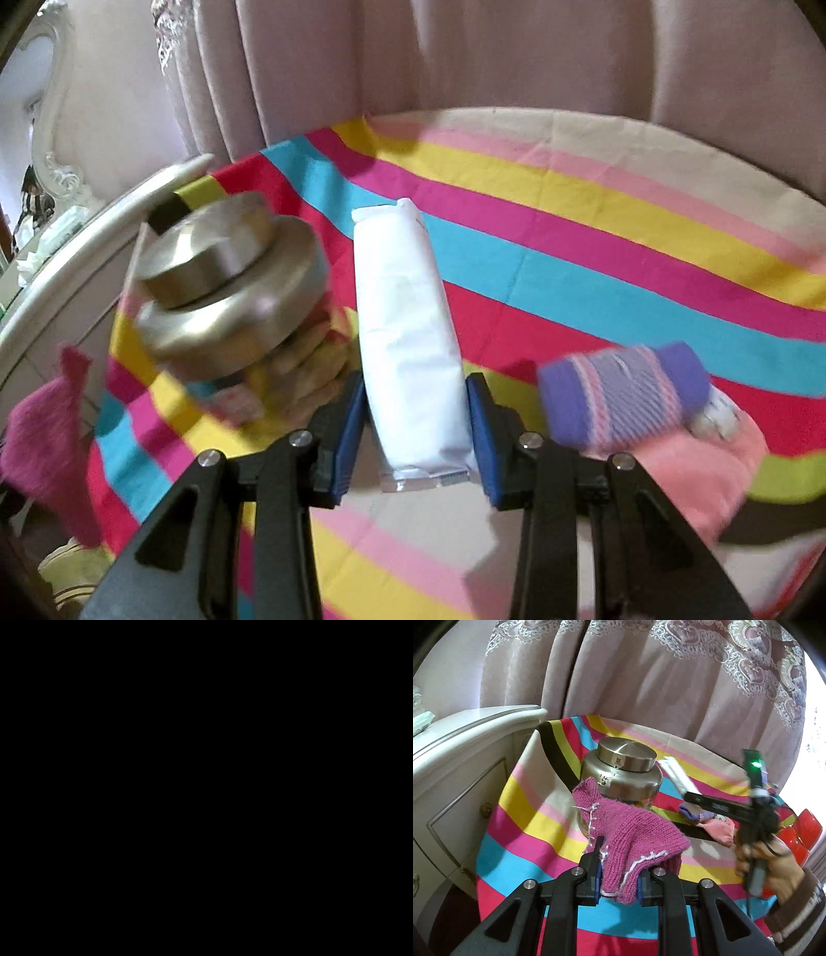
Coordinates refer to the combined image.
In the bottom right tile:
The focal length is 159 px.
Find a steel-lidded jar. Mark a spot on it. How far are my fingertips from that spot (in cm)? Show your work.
Where the fingertips would meet: at (616, 839), depth ~ 13.1 cm
Steel-lidded jar: at (624, 772), depth ~ 21.7 cm
Ahead = object depth - fingertip depth = 21.7 - 13.1 = 8.6 cm
Right of the fingertips ~ 1.2 cm
Down from the fingertips ~ -6.9 cm
Total distance = sqrt(ahead**2 + right**2 + down**2) = sqrt(8.6**2 + 1.2**2 + (-6.9)**2) = 11.1 cm
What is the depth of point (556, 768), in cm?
29.8
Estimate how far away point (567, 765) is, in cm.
32.7
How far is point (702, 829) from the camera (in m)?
0.379
